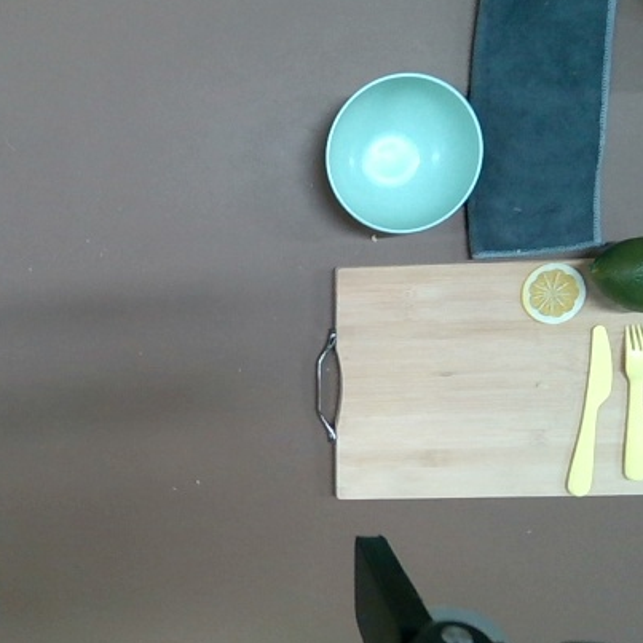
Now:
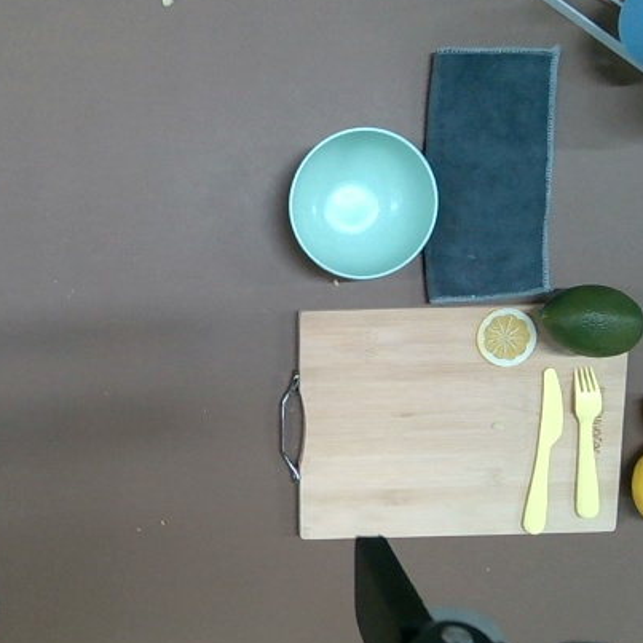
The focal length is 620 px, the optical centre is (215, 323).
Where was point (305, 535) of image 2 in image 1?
[341, 495]
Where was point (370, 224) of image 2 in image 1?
[411, 176]
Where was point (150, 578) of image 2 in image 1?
[186, 536]
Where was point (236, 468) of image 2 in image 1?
[272, 428]
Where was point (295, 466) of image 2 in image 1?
[332, 426]
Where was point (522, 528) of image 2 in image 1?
[566, 490]
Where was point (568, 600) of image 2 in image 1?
[613, 564]
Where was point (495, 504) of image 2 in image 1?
[538, 466]
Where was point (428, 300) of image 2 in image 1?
[470, 255]
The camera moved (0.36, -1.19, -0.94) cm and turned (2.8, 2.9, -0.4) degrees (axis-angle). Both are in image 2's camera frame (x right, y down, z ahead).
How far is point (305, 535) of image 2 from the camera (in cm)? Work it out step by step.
Same point in image 1: (341, 495)
Lens distortion: small
With the camera's turn undone = (341, 495) rotated by (-2.8, -2.9, 0.4) degrees = (309, 527)
Shift in y = 527 - 535 = -8 px, too small to triangulate
Depth: about 63.4 cm
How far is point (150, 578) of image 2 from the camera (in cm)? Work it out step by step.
Same point in image 1: (186, 536)
Lens distortion: small
With the camera's turn undone = (186, 536) rotated by (-2.8, -2.9, 0.4) degrees = (152, 571)
Shift in y = 571 - 578 = -7 px, too small to triangulate
Depth: about 65.2 cm
